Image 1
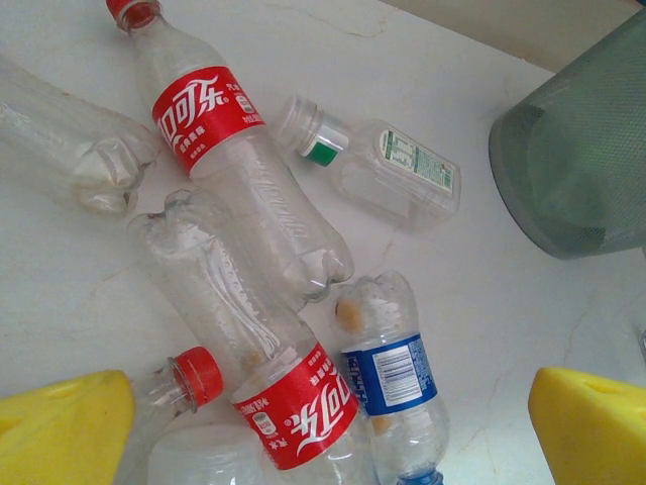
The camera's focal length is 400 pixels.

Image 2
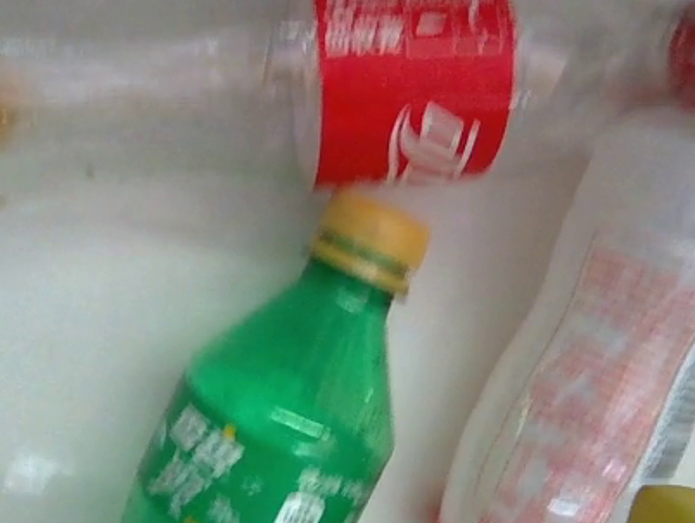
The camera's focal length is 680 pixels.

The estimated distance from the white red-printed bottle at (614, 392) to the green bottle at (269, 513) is 0.092m.
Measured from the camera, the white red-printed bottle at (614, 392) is 0.177m away.
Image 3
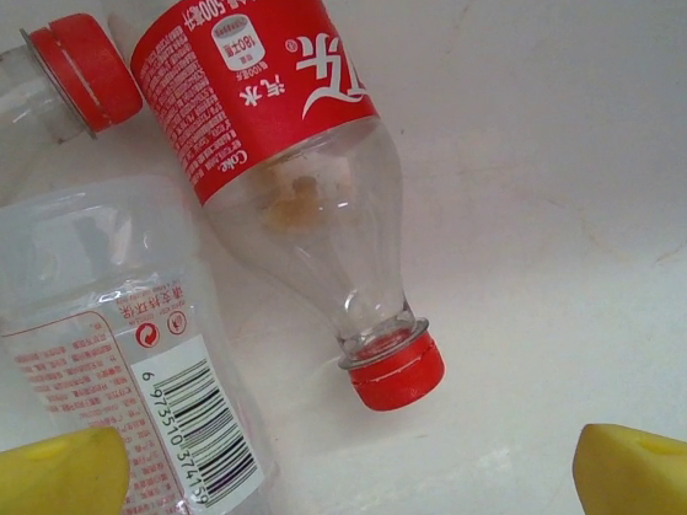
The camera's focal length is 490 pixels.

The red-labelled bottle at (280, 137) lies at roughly 0.127m from the camera.
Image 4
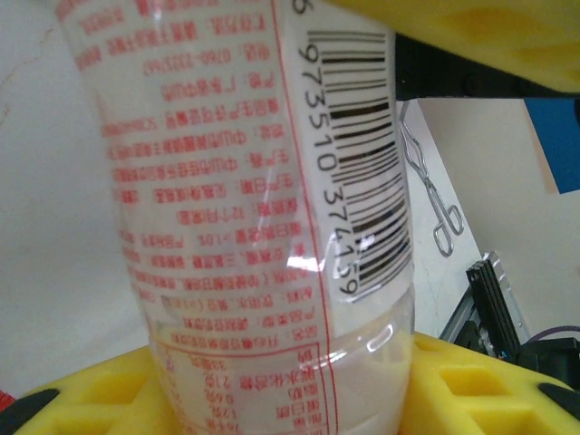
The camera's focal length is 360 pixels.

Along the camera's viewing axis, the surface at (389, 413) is 0.064m out.
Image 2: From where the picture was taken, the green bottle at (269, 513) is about 0.161m away.
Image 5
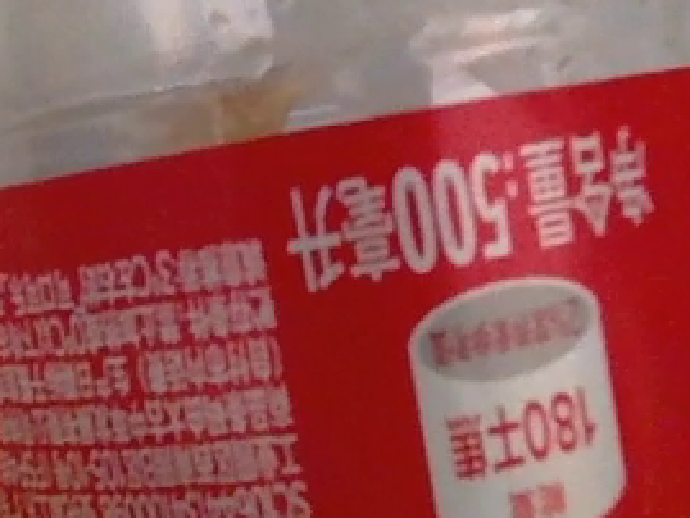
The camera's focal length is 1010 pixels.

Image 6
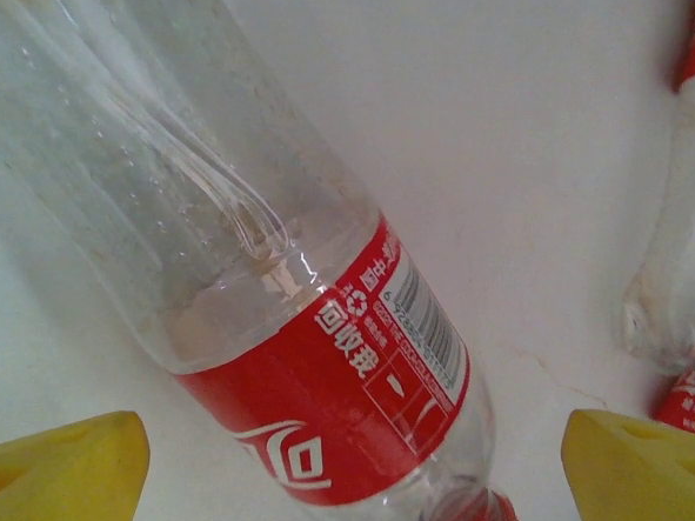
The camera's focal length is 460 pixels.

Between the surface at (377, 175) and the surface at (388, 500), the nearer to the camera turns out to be the surface at (388, 500).
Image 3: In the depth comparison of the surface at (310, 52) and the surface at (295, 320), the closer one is the surface at (310, 52).
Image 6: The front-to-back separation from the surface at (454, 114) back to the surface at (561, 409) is 0.045m.
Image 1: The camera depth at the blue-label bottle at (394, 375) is 0.250m.
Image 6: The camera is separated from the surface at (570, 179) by 0.187m.
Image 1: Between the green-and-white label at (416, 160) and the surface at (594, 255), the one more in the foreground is the green-and-white label at (416, 160).
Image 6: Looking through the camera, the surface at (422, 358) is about 0.098m away.
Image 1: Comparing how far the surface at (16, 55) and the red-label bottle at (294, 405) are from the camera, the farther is the surface at (16, 55).
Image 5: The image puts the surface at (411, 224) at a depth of 0.049m.
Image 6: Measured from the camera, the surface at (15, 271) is 0.117m away.
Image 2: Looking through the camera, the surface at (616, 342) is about 0.175m away.
